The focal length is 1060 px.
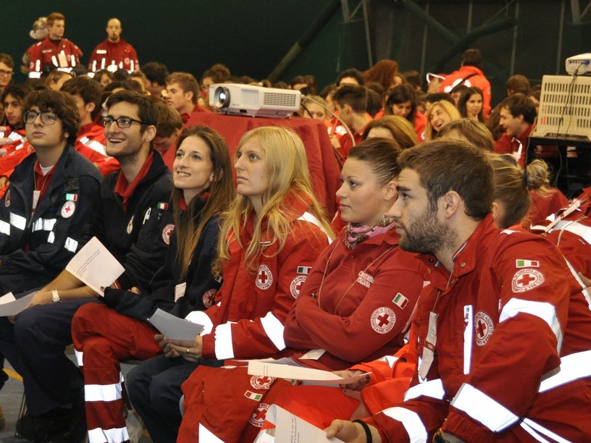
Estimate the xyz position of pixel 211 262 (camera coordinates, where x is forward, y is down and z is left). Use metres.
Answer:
(3.91, 0.15, 0.31)

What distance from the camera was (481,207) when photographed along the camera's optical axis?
2721 millimetres

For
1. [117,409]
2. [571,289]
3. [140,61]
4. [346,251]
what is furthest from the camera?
[140,61]

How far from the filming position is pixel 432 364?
9.03ft

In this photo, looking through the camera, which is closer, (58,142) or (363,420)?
(363,420)

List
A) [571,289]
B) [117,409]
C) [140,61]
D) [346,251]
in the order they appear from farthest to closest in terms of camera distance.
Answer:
[140,61], [117,409], [346,251], [571,289]

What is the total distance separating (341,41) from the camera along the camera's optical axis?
18193 mm

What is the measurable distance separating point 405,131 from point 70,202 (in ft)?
4.87

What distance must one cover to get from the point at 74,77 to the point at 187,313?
366cm

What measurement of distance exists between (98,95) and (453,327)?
457 centimetres

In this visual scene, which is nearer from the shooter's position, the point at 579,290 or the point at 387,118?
the point at 579,290

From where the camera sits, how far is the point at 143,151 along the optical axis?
453 cm

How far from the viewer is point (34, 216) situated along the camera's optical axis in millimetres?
4717

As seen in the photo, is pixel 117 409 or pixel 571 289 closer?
pixel 571 289

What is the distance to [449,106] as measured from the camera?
7.00 meters

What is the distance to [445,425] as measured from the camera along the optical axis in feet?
8.00

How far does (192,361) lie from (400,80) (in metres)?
6.81

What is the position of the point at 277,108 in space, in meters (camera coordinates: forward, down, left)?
(4.96, -0.53, 0.08)

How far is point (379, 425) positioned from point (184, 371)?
3.70ft

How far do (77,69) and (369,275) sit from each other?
8745mm

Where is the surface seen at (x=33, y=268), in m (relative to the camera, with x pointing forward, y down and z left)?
(4.63, 0.21, 1.17)

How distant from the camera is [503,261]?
257cm

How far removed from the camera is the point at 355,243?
330 cm
